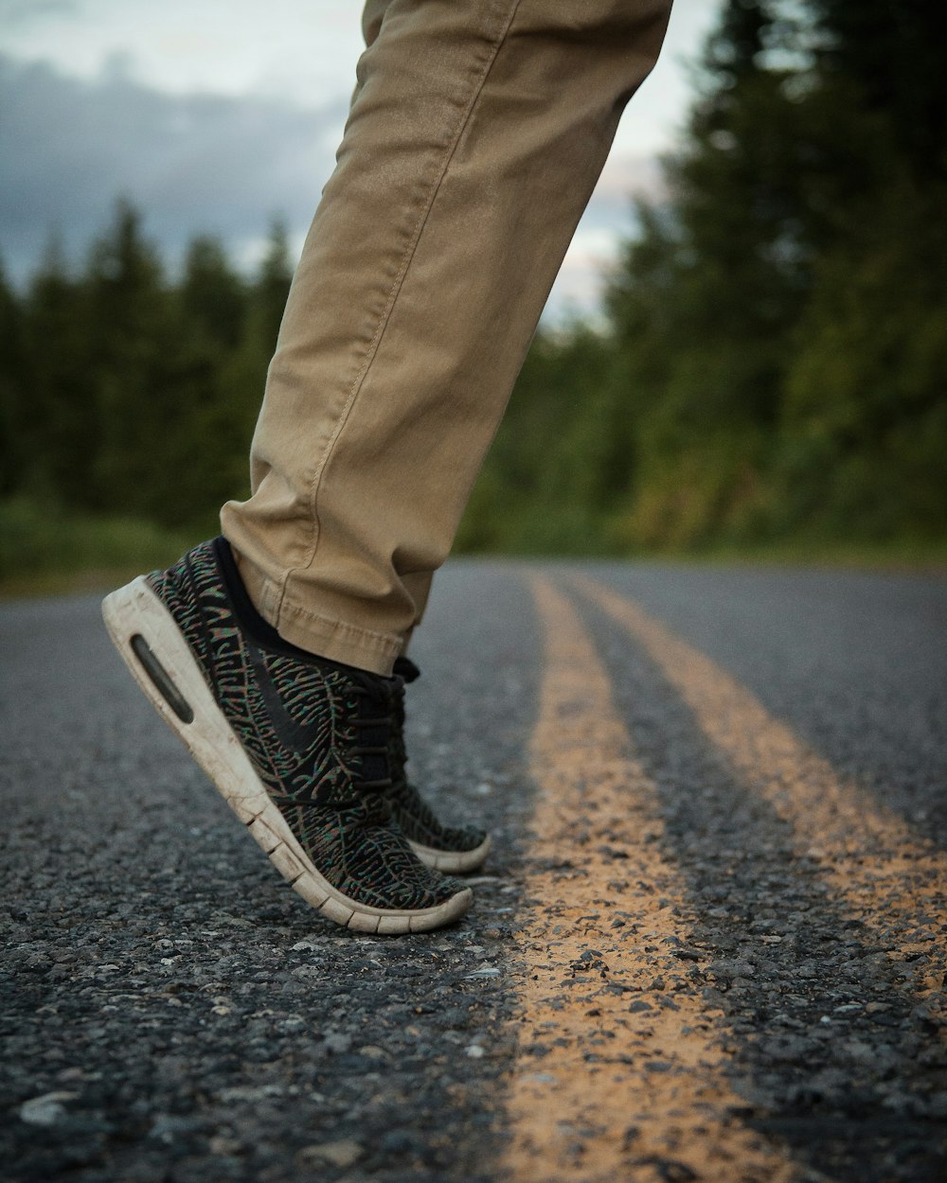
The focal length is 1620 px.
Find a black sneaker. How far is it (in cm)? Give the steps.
Pixel: (280, 741)
Edges: (152, 573), (426, 928)
Span in pixels = sqrt((426 - 152)^2 + (928 - 573)^2) = 448 px
Real span: about 27.5 cm
Distance from the camera = focal length * real span / span in pixels = 1620 * 27.5 / 448 = 99.4 cm
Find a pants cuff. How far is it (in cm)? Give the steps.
Pixel: (320, 627)
Edges: (241, 577), (393, 665)
Span in pixels = sqrt((393 - 241)^2 + (665 - 577)^2) = 176 px
Real span: about 10.7 cm
Distance from the camera = focal length * real span / span in pixels = 1620 * 10.7 / 176 = 98.5 cm
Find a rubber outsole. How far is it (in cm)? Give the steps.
Pixel: (230, 760)
Edges: (105, 600), (393, 933)
Span in pixels = sqrt((393 - 105)^2 + (933 - 600)^2) = 440 px
Real span: about 27.3 cm
Distance from the camera = focal length * real span / span in pixels = 1620 * 27.3 / 440 = 100.5 cm
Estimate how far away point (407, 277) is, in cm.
96.2
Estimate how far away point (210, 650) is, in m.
1.009
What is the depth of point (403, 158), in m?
0.956
